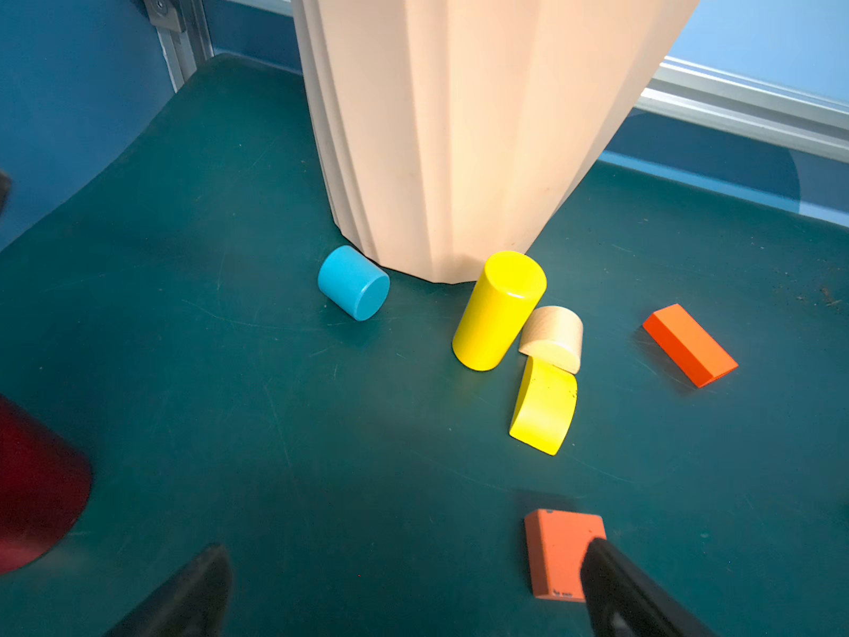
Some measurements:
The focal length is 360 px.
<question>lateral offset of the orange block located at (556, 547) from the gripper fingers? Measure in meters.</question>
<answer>Right by 0.060 m</answer>
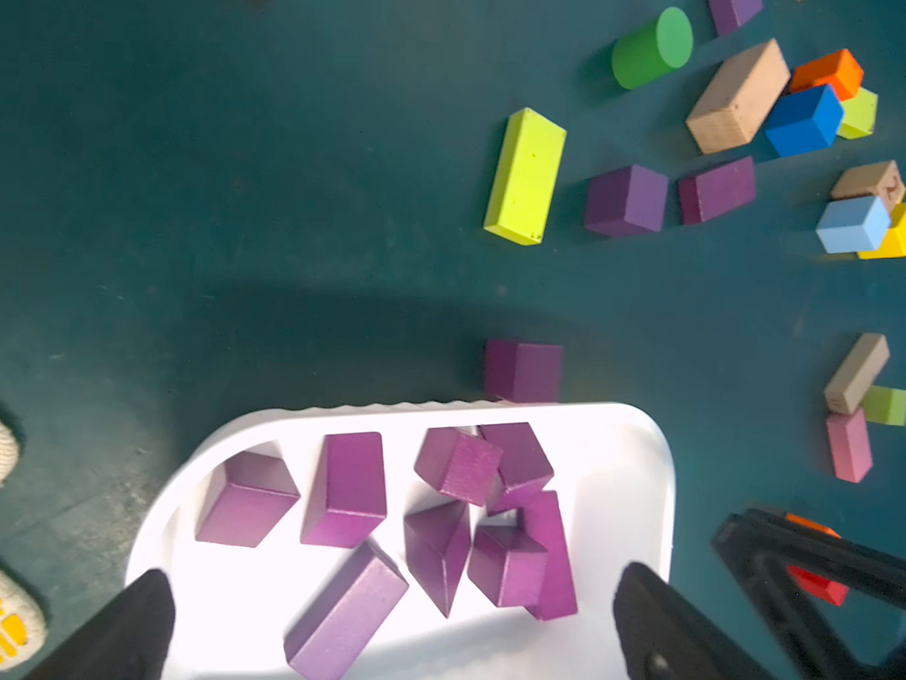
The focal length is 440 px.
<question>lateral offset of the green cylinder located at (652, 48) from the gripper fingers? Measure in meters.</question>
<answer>Right by 0.143 m</answer>
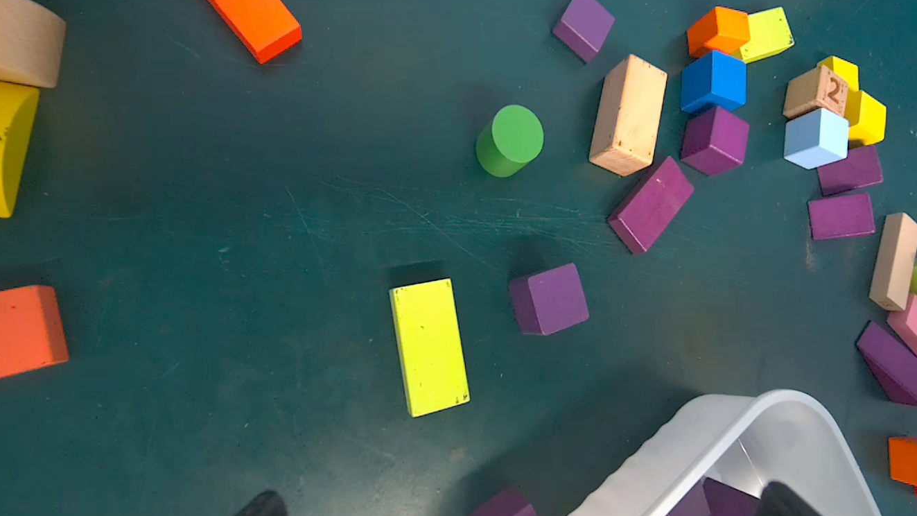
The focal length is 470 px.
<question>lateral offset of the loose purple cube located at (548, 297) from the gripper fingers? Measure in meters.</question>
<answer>Right by 0.015 m</answer>
